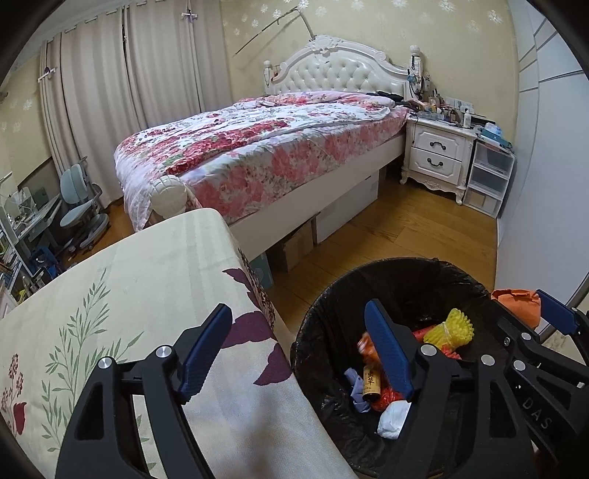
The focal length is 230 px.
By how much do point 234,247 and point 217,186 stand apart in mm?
381

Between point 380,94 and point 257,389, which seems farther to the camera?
point 380,94

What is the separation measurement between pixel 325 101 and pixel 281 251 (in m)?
1.205

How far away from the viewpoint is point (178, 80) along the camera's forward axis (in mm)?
1921

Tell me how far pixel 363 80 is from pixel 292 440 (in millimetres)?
2301

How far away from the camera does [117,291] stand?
7.66 inches

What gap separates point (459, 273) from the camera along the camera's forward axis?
24.8 centimetres

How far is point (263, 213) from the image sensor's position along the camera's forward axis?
0.740m

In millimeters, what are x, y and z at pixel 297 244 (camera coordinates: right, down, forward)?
(10, -16, 1022)

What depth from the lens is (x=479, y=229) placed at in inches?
44.69

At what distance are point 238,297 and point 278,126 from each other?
2.421 feet

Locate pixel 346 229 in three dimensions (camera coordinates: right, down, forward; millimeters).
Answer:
(290, -104, 1261)

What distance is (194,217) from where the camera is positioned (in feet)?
0.963

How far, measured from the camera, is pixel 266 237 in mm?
806

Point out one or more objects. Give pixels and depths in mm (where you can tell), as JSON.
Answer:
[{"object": "black-lined trash bin", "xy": [316, 331], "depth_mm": 237}, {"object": "yellow foam net", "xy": [451, 329]}, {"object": "white nightstand", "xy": [438, 151], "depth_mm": 1260}, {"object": "small bottle", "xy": [370, 384], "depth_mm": 235}, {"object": "flowered quilt", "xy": [258, 147], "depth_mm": 630}, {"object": "table", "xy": [129, 295], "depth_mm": 190}]

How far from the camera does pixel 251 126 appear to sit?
0.724m

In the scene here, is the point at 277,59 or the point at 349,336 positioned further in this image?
the point at 277,59

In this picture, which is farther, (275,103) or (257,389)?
(275,103)
